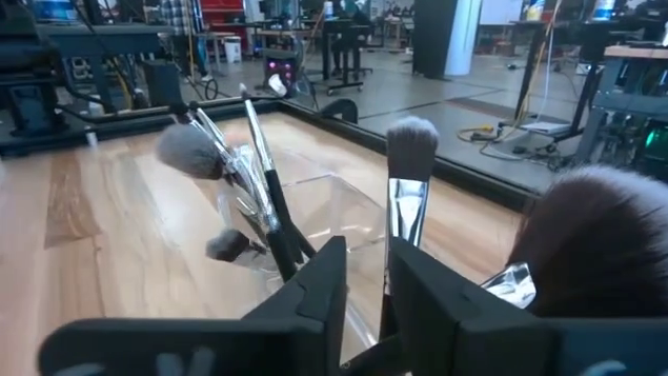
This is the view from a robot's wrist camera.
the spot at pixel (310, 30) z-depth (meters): 4.31
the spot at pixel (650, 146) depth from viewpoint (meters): 2.07
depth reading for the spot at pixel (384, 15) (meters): 5.01
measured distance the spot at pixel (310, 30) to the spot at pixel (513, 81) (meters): 2.77
